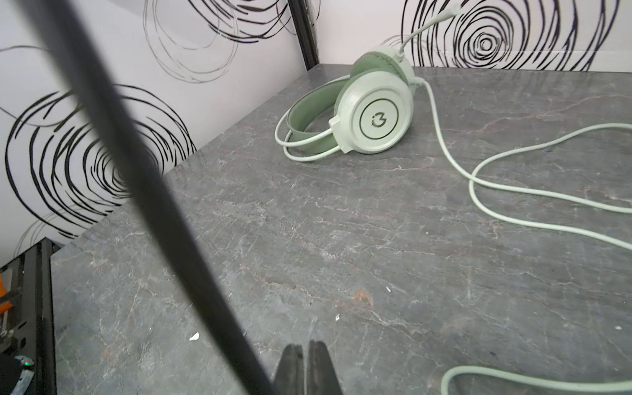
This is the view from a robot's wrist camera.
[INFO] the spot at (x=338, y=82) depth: 47.8 cm
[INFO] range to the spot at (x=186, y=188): 47.7 cm
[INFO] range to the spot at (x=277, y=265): 30.4 cm
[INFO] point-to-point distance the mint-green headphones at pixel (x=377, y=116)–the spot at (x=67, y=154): 55.5 cm
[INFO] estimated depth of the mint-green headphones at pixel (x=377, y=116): 35.3 cm
